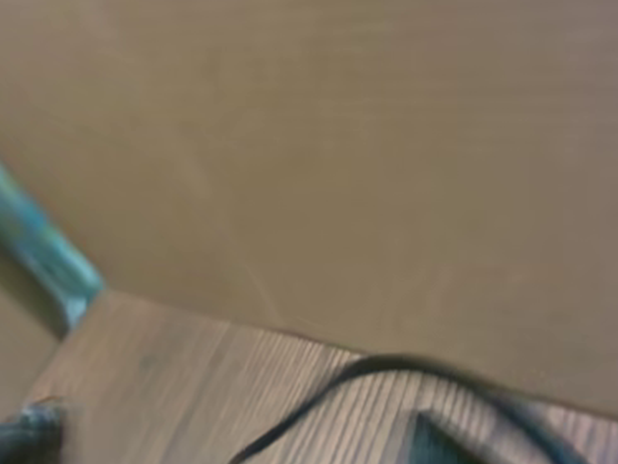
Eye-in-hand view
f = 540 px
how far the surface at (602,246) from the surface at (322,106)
Roughly 117 millimetres.

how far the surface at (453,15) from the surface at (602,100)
Roughly 50 millimetres.

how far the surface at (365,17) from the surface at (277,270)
Roughly 188 millimetres.

